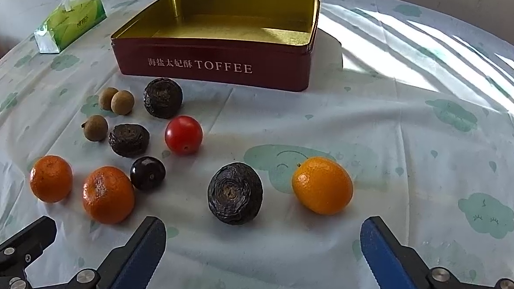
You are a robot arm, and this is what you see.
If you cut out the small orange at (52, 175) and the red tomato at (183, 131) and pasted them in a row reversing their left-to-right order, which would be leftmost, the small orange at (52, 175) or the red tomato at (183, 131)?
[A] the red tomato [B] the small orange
A
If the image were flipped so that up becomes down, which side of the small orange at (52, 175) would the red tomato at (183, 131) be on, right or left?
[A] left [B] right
B
